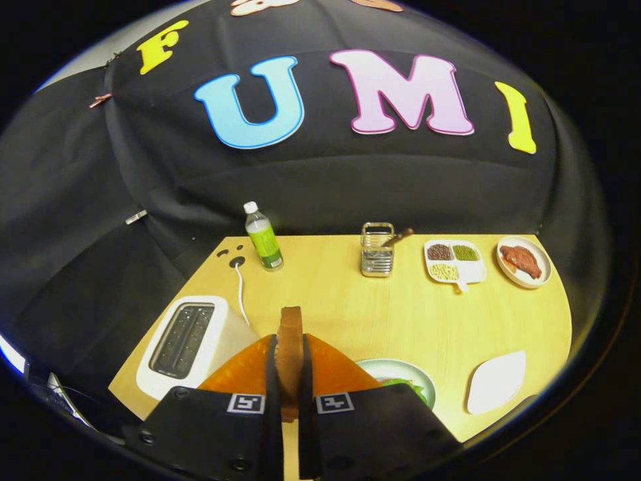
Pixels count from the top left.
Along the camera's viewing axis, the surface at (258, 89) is 45.6 cm out.
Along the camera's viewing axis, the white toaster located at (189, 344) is 22.9 cm out.
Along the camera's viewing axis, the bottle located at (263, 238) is 53.4 cm out.
